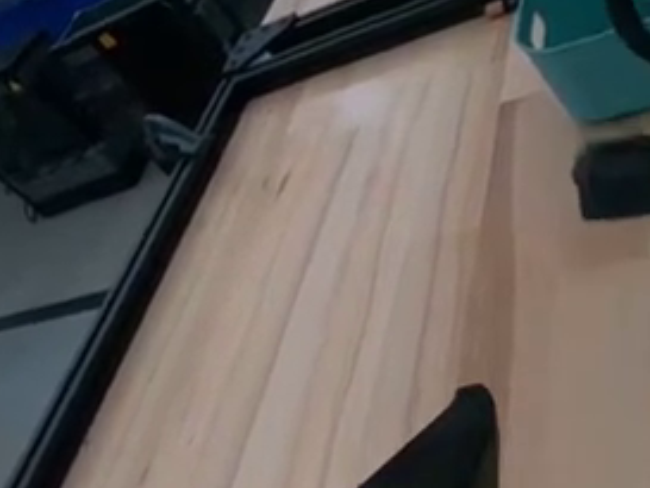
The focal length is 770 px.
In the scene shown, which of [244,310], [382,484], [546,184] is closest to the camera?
[382,484]

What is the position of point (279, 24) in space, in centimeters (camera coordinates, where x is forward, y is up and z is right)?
(71.8, 19.3, -3.6)

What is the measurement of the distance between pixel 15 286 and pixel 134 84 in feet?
2.765

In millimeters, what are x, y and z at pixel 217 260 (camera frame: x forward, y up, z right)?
(541, -12, -68)

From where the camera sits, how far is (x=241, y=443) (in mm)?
406

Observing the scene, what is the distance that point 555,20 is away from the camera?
443mm

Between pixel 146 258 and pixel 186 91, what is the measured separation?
2113mm

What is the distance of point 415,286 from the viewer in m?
0.409

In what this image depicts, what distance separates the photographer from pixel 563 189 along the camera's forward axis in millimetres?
392

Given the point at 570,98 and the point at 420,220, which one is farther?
the point at 420,220

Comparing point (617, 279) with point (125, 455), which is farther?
point (125, 455)

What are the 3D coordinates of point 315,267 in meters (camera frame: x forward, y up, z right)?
(0.472, -0.015, -0.004)

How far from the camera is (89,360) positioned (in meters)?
0.515

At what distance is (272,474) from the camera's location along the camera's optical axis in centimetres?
37.8

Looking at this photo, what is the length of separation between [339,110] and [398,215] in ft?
0.510

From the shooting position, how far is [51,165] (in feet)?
10.010

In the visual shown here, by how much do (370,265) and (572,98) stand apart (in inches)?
5.70

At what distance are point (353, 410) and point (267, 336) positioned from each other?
0.312 ft

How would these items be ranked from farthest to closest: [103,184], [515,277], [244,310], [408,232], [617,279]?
[103,184], [244,310], [408,232], [515,277], [617,279]

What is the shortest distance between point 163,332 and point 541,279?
0.261 metres

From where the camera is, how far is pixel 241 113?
67.9 centimetres

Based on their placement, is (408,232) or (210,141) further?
(210,141)

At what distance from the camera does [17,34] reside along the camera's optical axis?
10.723 feet
